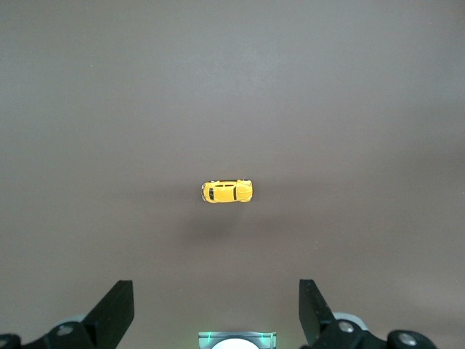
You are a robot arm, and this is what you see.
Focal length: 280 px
Aligning the TCP with the yellow beetle car requires a shift to the left.
Ignoring sideways offset, the yellow beetle car is ahead of the fingertips along the gripper's axis by 429 millimeters.
